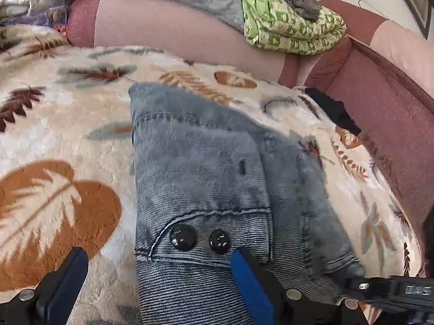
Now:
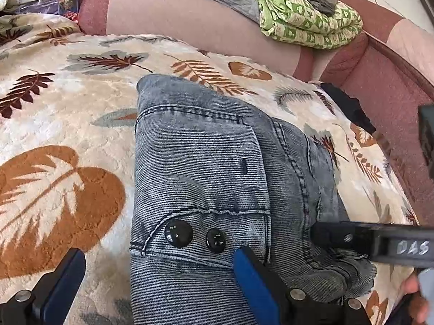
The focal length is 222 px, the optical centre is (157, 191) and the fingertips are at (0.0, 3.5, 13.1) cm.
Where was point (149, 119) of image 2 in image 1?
[146, 126]
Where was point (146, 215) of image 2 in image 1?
[150, 221]
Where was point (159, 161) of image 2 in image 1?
[159, 167]
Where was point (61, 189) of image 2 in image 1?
[59, 202]
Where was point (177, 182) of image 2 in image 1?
[178, 187]
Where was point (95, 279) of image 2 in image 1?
[97, 287]
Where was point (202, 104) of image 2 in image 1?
[196, 112]
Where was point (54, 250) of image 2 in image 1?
[56, 261]
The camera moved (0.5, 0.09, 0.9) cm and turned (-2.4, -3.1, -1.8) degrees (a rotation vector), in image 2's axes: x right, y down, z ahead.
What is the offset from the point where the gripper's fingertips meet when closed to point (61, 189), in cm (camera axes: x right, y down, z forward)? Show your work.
In image 1: (59, 202)
Lens distortion: small
Corrected for the turn = (59, 202) rotated by (2.4, 3.1, 1.8) degrees = (73, 190)
Disparity in x = 73 - 61 = 12 px
Pixels from centre = 73 - 157 = -84 px
Depth = (focal length × move right - pixels from centre × move ahead) / disparity = (222 × 0.5 - (-84) × 0.9) / 12 = (111 - (-75.6)) / 12 = 186.6 / 12 = 15.5 cm
Right of the camera ≈ -7.3 cm
Down from the camera ≈ -0.2 cm
From the fingertips = (right, down, depth) - fingertips = (-7.3, -0.2, 15.5) - (0.0, 3.5, 13.1) = (-7.3, -3.7, 2.4) cm
Is that point where the fingertips would close? no
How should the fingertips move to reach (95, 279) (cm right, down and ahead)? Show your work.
In image 1: (97, 287)
Lens distortion: significant, but it mostly cancels in the depth
Corrected for the turn = (97, 287) rotated by (2.4, 3.1, 1.8) degrees = (108, 273)
Disparity in x = 108 - 95 = 13 px
Pixels from centre = 108 - 157 = -49 px
Depth = (focal length × move right - pixels from centre × move ahead) / disparity = (222 × 0.5 - (-49) × 0.9) / 13 = (111 - (-44.1)) / 13 = 155.1 / 13 = 11.9 cm
Right of the camera ≈ -3.7 cm
Down from the camera ≈ 5.1 cm
From the fingertips = (right, down, depth) - fingertips = (-3.7, 5.1, 11.9) - (0.0, 3.5, 13.1) = (-3.7, 1.6, -1.2) cm
Is that point where the fingertips would close? maybe
